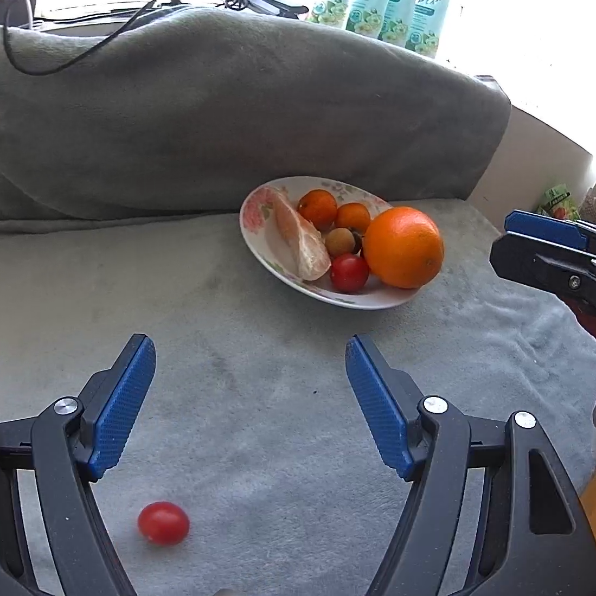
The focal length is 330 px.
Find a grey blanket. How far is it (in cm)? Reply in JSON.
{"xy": [201, 104], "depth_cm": 24.2}
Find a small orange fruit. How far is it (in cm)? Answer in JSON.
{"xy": [318, 205], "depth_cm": 30.5}
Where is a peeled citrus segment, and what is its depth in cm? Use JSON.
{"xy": [298, 232], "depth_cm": 26.5}
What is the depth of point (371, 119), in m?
0.315
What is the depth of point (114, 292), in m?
0.242
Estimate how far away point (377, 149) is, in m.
0.346
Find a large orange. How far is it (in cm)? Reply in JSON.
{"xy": [403, 244], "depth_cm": 21.9}
